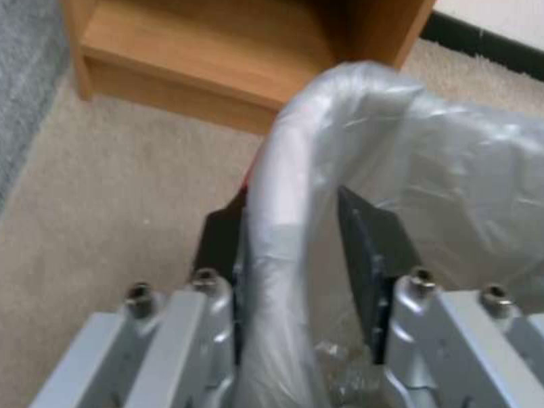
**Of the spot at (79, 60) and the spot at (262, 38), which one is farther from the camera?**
spot at (262, 38)

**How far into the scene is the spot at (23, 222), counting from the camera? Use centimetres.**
35.0

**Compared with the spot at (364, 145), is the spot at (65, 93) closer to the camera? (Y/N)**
N

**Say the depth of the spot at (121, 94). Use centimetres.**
44.7

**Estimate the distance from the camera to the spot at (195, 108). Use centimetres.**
45.7

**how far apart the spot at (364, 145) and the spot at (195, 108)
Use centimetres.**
35.5

